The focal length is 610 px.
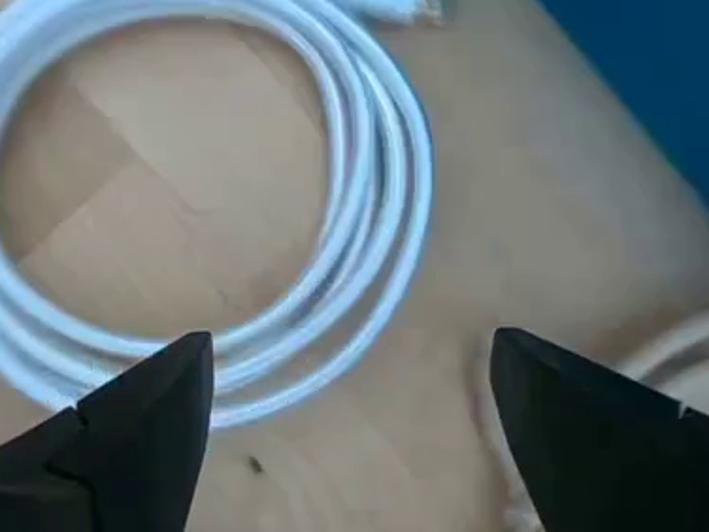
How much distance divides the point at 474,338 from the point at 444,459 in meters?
0.038

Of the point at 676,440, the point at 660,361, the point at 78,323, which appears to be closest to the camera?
the point at 676,440

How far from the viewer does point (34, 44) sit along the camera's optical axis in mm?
162

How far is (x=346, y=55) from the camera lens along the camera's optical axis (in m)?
0.175

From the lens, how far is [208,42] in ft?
0.594

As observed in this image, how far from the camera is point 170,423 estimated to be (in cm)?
7.9

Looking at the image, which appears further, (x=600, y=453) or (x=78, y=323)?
(x=78, y=323)

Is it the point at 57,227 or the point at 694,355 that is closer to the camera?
the point at 57,227

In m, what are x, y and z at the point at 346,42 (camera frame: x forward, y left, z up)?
(0.178, 0.003, 0.065)

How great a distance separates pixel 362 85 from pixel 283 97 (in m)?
0.025

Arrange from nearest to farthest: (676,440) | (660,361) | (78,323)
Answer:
(676,440)
(78,323)
(660,361)

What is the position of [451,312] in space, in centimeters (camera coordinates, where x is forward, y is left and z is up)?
(19.5, -2.9, -1.4)

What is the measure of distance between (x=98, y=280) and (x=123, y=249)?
0.038ft

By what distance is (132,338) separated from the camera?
6.77 inches

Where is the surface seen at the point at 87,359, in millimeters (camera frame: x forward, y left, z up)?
(170, 77, -27)

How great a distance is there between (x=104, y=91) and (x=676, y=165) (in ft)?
0.584

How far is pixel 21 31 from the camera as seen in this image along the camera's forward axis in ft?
0.516

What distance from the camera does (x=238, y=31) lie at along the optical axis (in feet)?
0.600

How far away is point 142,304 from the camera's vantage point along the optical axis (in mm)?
179

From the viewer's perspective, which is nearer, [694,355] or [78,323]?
[78,323]

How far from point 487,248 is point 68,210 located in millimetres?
128

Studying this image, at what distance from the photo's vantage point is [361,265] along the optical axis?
0.179 metres

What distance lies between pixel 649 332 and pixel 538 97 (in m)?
0.083
